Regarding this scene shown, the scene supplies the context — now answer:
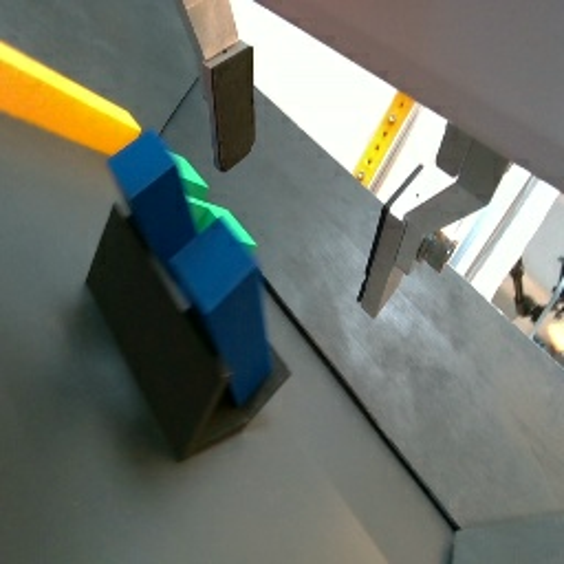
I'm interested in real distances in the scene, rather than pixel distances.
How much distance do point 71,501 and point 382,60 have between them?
16.2 centimetres

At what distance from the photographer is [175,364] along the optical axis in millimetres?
188

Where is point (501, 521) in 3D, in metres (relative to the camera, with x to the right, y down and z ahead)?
(0.212, 0.167, 0.321)

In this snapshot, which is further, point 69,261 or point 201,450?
point 69,261

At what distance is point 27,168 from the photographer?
0.928 feet

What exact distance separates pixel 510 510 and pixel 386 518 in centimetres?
15.0

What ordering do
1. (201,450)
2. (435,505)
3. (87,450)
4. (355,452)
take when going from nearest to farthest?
(87,450) → (201,450) → (355,452) → (435,505)

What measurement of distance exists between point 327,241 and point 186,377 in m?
0.314

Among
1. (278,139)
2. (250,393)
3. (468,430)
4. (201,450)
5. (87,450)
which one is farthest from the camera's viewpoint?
(278,139)

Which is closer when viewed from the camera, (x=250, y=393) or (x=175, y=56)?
(x=250, y=393)

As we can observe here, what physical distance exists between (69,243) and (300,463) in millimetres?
207

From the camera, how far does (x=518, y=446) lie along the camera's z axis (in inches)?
13.81

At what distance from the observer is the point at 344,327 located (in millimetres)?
408

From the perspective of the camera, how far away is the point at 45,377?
169 mm

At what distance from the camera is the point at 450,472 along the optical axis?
1.112 feet

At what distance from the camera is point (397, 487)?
12.21 inches

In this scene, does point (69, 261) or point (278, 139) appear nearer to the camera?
point (69, 261)

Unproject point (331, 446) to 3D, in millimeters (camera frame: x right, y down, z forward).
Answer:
(47, 102, 289)

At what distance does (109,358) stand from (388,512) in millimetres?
229

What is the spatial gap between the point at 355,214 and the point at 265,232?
0.422 feet

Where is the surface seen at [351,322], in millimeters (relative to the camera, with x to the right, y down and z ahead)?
(90, 34, 410)

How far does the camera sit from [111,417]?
0.178 metres

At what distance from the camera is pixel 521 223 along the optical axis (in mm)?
470
